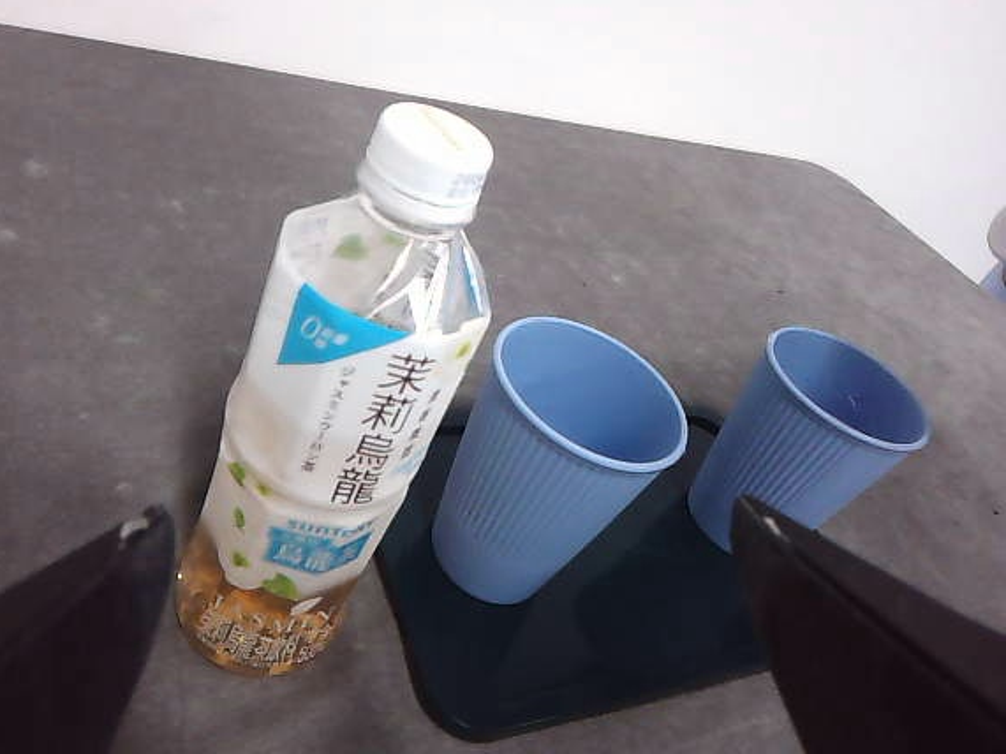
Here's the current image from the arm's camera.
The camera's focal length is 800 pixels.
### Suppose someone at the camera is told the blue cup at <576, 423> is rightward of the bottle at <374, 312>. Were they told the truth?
yes

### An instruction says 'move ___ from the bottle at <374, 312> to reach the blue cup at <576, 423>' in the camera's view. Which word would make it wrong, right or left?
left

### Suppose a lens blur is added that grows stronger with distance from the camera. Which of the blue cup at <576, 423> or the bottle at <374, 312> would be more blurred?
the blue cup

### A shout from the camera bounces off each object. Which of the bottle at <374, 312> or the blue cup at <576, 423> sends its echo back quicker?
the bottle

